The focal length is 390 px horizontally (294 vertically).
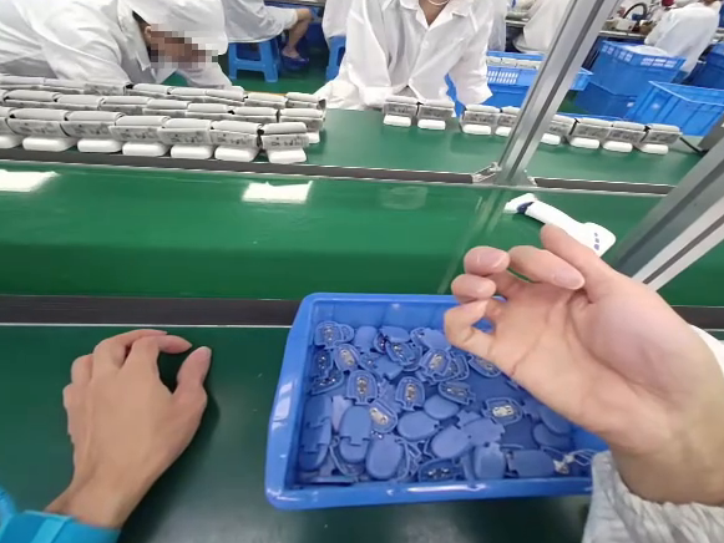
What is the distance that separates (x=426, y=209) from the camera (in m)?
1.655

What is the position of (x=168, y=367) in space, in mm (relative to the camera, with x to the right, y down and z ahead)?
(-166, 106, 385)

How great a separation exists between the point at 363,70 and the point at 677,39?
3.471 m

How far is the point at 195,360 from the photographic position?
37.6cm

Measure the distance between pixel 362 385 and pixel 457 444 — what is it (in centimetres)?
9.2

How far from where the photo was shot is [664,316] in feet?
0.547

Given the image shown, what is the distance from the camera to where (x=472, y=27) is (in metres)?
0.898

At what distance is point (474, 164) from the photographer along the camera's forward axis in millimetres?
887

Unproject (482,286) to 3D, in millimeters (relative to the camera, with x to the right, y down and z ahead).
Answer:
(61, 10, 196)

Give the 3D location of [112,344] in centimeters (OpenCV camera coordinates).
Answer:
(-20.4, 7.6, 36.5)

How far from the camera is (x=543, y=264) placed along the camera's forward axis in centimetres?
19.1

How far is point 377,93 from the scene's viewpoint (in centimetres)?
102.6

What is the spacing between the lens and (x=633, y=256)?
1.079 feet

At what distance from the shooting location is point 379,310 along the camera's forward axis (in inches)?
16.02
